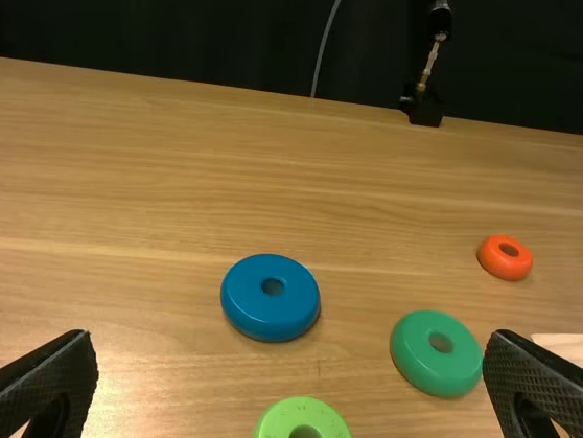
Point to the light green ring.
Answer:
(301,416)

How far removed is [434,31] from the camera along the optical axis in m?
0.56

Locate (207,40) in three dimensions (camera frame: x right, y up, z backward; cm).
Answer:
(-13.4, 28.5, -64.4)

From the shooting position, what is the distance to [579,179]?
0.54 meters

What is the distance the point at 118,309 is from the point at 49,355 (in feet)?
0.67

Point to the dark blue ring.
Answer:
(271, 314)

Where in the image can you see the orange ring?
(506,268)

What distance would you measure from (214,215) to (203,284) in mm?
79

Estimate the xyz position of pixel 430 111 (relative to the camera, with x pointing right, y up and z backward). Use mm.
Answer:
(197, 153, -580)

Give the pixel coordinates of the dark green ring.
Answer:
(440,362)

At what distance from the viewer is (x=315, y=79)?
0.69 m

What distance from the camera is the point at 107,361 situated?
23.1cm

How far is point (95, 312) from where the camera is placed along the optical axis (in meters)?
0.26

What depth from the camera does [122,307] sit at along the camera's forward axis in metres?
0.26

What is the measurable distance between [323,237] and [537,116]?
621mm

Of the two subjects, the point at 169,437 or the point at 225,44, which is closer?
the point at 169,437

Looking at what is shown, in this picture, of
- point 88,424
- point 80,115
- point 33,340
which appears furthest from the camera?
point 80,115

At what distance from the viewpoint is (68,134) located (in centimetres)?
41.0

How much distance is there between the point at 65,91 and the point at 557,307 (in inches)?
22.03

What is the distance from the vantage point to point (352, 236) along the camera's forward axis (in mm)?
361

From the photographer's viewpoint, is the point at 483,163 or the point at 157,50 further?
the point at 157,50
